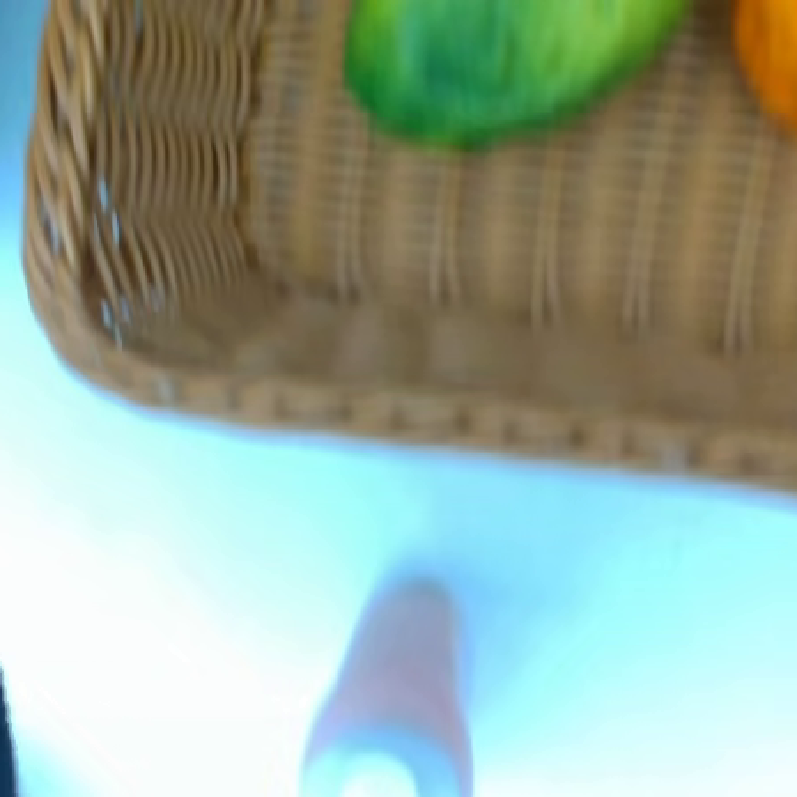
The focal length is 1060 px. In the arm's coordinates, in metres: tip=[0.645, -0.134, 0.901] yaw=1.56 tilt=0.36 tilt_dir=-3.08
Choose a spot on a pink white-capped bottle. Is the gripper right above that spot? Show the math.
Pink white-capped bottle: pixel (386, 766)
Going straight down, the gripper lands at: (408, 527)
Gap right in the picture ≈ -0.004 m
Gap up in the picture ≈ -0.026 m
Picture right, in the arm's axes = (cos(yaw), sin(yaw)) = (cos(1.56), sin(1.56)) = (0.011, 1.000)
Picture up, in the arm's axes = (-sin(yaw), cos(yaw)) = (-1.000, 0.011)
Move = gap right * picture right + gap up * picture up = -0.004 * (0.011, 1.000) + (-0.026) * (-1.000, 0.011) = (0.026, -0.004) m
Target = tip + move = (0.645, -0.134) + (0.026, -0.004) = (0.671, -0.138) m
Distance to move = sqrt(0.026^2 + (-0.004)^2) = 0.026 m
Lined up (within 0.02 m)? 0.026 >= 0.02, so no
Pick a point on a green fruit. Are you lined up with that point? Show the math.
Green fruit: pixel (445, 71)
Going straight down, the gripper lands at: (408, 527)
Gap right in the picture ≈ 0.008 m
Gap up in the picture ≈ 0.101 m
Picture right, in the arm's axes = (cos(yaw), sin(yaw)) = (cos(1.56), sin(1.56)) = (0.011, 1.000)
Picture up, in the arm's axes = (-sin(yaw), cos(yaw)) = (-1.000, 0.011)
Move = gap right * picture right + gap up * picture up = 0.008 * (0.011, 1.000) + 0.101 * (-1.000, 0.011) = (-0.101, 0.009) m
Target = tip + move = (0.645, -0.134) + (-0.101, 0.009) = (0.544, -0.125) m
Distance to move = sqrt((-0.101)^2 + 0.009^2) = 0.101 m
Lined up (within 0.02 m)? 0.101 >= 0.02, so no
